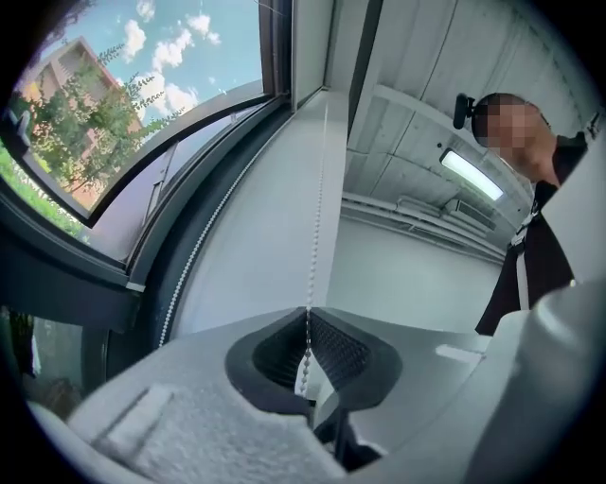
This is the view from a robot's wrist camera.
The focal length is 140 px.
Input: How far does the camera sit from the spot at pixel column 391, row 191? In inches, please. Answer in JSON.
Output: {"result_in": 71.4}
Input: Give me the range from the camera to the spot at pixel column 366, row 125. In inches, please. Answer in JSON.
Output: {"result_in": 46.4}
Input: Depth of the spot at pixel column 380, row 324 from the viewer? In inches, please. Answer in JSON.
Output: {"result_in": 2.8}
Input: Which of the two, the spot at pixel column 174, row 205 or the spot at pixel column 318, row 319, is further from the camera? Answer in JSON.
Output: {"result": "spot at pixel column 174, row 205"}
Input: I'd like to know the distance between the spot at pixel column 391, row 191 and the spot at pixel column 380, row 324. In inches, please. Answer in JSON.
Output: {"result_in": 88.3}
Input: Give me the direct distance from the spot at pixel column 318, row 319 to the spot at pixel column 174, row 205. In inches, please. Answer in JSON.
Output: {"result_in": 10.2}
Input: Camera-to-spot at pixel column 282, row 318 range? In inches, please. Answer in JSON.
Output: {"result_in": 3.5}
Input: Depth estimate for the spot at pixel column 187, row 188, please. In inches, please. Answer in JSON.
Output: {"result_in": 7.7}
